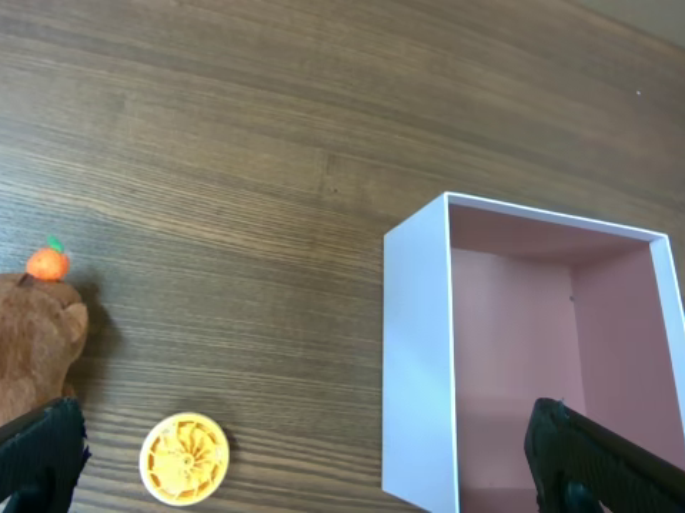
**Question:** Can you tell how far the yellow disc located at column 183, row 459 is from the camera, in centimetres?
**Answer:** Roughly 26.3 centimetres.

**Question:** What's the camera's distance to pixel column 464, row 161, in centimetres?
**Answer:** Pixel column 464, row 161 sits about 43.3 centimetres away.

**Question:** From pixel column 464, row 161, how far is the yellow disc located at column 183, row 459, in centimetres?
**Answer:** roughly 33.6 centimetres

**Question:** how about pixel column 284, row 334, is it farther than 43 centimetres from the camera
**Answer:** no

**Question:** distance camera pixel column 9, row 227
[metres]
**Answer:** It's 0.286 metres away.

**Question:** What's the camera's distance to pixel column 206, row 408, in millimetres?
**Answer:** Maybe 298 millimetres.

